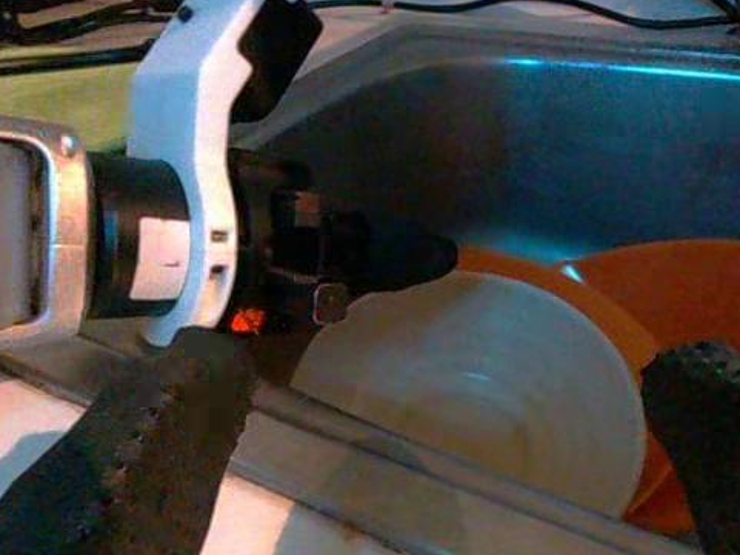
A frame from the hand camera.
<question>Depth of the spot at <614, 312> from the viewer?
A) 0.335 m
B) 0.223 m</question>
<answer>A)</answer>
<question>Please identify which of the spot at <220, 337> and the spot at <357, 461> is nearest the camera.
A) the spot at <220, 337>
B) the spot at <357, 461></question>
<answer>A)</answer>
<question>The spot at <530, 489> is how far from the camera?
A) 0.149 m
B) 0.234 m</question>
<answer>A)</answer>
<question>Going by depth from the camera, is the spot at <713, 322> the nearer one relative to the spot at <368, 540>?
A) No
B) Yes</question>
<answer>A)</answer>
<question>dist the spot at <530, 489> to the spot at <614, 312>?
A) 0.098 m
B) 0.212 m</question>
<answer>B)</answer>
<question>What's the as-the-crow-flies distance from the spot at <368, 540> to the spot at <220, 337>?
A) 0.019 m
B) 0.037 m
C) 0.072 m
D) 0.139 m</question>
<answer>C)</answer>
